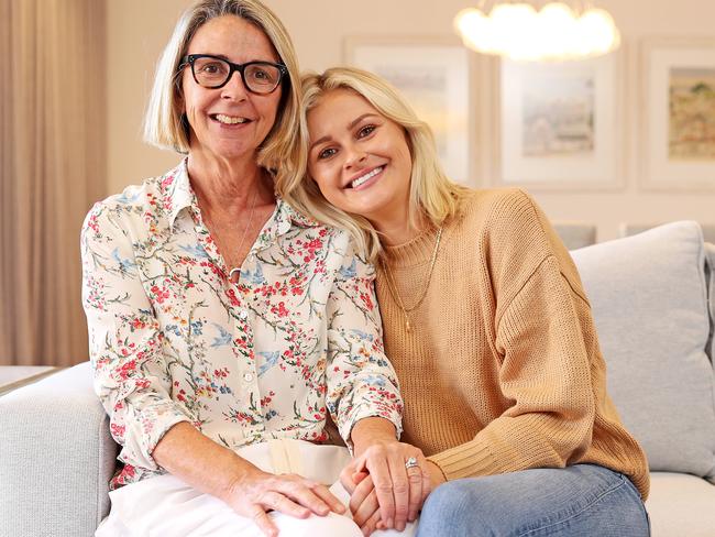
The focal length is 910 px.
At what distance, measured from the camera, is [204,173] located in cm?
180

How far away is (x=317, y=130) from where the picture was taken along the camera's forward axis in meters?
1.80

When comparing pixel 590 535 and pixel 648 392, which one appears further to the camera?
pixel 648 392

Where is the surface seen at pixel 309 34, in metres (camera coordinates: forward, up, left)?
(5.45, 1.40, 0.29)

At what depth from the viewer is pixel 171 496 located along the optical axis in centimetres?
152

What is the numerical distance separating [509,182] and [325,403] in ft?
13.2

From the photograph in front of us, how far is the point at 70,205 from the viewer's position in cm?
459

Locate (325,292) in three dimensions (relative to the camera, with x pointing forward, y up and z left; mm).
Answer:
(1741, -45, 62)

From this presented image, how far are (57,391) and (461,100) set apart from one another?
4.27 metres

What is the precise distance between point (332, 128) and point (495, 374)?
57 cm

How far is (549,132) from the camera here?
5.58m

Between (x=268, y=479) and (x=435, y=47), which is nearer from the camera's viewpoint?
(x=268, y=479)

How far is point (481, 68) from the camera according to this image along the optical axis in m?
5.52

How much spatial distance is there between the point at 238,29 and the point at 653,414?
1.23 m

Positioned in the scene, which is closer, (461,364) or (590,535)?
(590,535)

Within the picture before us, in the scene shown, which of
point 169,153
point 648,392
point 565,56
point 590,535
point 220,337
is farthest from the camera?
point 169,153

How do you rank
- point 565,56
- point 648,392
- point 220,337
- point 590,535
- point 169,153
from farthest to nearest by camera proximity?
point 169,153 > point 565,56 > point 648,392 > point 220,337 > point 590,535

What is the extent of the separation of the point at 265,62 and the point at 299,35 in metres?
3.86

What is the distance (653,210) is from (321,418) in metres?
4.34

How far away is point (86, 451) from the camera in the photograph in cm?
154

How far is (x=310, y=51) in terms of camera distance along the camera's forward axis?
545 centimetres

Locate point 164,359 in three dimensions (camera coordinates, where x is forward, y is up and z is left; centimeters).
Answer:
(162, -16, 35)

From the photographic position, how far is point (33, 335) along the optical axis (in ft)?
13.7
